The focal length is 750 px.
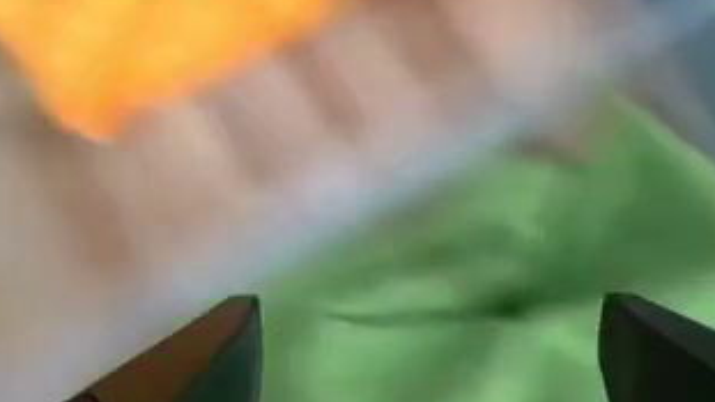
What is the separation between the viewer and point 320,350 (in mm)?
271

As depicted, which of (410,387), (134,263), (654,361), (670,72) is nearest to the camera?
(654,361)

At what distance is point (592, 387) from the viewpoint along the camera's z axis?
23.3 cm

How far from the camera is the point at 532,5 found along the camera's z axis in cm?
31.3

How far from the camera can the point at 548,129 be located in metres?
0.311

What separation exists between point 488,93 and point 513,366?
12.8 centimetres

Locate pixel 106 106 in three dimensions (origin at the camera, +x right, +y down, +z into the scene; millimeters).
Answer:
(-111, -42, 333)

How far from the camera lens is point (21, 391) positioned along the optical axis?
0.376 m

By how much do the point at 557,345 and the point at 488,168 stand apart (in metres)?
0.095

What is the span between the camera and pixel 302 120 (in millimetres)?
337

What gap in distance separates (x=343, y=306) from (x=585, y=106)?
0.433 ft

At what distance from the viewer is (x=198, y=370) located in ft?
0.258

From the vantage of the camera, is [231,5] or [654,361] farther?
[231,5]

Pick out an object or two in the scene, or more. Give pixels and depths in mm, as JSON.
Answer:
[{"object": "lime green towel", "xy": [516, 384], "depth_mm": 239}]

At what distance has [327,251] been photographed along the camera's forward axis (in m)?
0.339

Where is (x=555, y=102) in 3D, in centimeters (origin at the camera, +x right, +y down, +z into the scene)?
(8.4, -4.2, 31.4)

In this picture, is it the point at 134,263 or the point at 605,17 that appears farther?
the point at 134,263

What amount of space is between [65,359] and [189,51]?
0.165 meters
